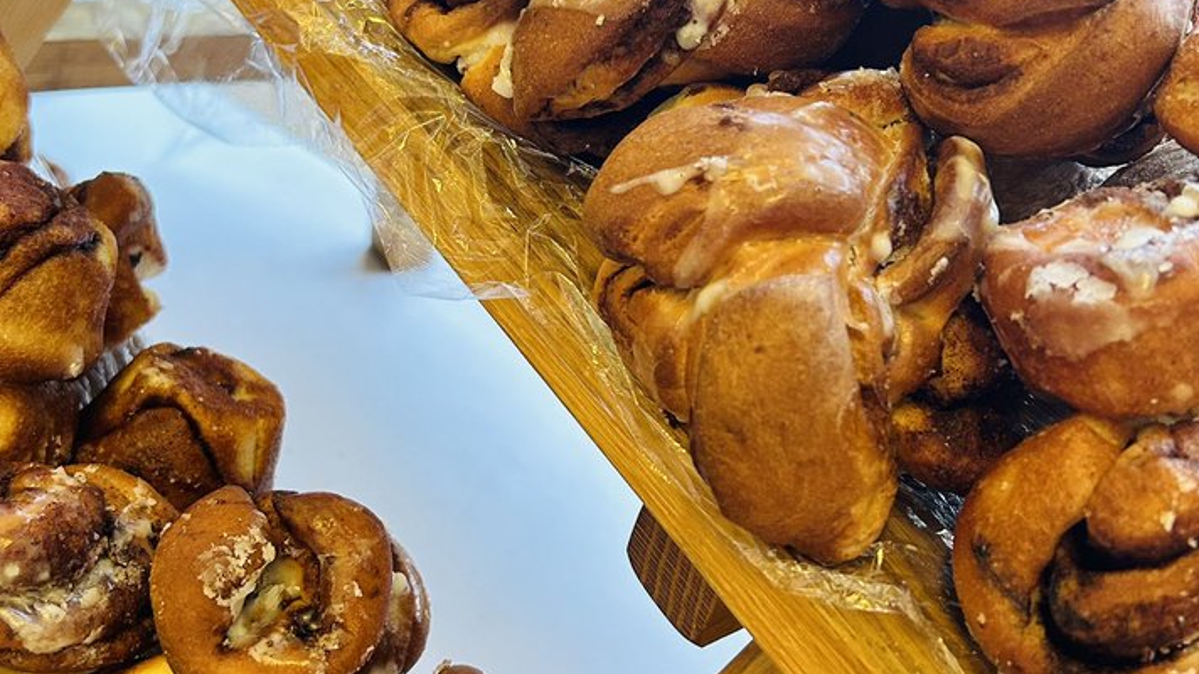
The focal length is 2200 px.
measured depth of the twisted dough bun located at (x=788, y=290) (m) = 0.484
measured depth of the sugar dusted bun located at (x=1122, y=561) (m) = 0.463
measured depth of the surface at (x=932, y=647) (m) = 0.501
measured depth of the surface at (x=927, y=315) (m) = 0.506
